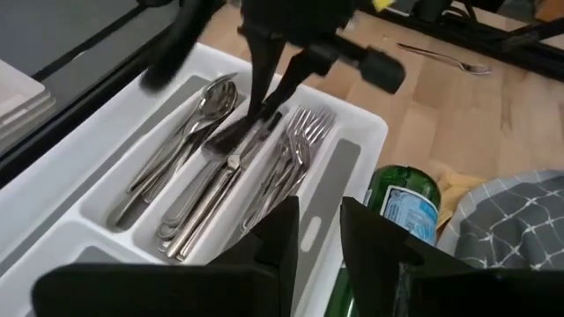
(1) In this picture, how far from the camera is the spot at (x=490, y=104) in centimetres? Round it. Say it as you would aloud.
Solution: Forty-seven centimetres.
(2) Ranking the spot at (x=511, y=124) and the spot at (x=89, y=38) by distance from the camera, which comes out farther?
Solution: The spot at (x=89, y=38).
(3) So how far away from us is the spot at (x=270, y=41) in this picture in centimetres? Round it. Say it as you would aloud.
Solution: Twenty-two centimetres.
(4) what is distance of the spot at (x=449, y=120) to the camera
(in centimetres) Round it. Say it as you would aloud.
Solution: Forty-four centimetres.
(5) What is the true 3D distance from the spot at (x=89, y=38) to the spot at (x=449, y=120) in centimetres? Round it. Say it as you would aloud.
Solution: Two hundred nine centimetres.
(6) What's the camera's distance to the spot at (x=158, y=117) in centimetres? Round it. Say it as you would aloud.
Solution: Thirty-eight centimetres.
